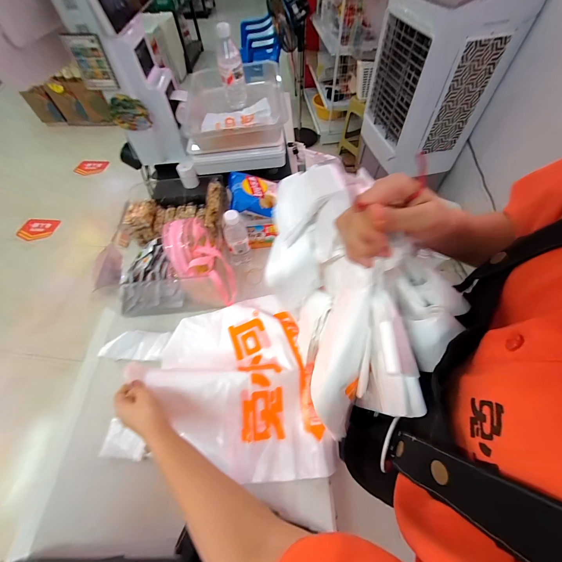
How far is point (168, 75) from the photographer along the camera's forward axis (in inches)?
27.80

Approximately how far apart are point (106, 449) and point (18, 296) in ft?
5.310

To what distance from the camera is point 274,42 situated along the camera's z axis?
6.568 feet

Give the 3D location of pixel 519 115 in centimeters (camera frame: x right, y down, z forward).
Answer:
(111.8, -77.6, 120.0)

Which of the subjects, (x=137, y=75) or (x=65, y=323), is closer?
(x=137, y=75)

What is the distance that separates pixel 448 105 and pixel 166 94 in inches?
45.34

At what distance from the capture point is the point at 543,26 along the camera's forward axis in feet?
3.113

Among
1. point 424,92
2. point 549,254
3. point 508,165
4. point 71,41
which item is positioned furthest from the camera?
point 508,165

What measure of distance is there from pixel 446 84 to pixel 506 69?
255 mm

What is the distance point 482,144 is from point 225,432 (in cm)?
168.9

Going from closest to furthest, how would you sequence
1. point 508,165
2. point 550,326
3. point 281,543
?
point 550,326 < point 281,543 < point 508,165

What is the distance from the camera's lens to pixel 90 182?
76.95 inches

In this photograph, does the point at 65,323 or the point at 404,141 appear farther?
the point at 65,323

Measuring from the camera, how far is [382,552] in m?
0.181

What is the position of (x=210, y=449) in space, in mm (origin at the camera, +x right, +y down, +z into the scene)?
(-119, 285, 433)

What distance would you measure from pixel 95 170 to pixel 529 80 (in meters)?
2.939

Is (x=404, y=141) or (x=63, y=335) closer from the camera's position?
(x=404, y=141)

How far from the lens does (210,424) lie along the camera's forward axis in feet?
1.449

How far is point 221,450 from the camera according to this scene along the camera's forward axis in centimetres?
43.6

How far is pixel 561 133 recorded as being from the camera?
124.0 cm

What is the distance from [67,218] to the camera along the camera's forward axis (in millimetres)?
1853

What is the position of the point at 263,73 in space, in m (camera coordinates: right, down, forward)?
(-0.056, -0.655, 0.807)

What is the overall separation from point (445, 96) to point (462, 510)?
1.424 meters
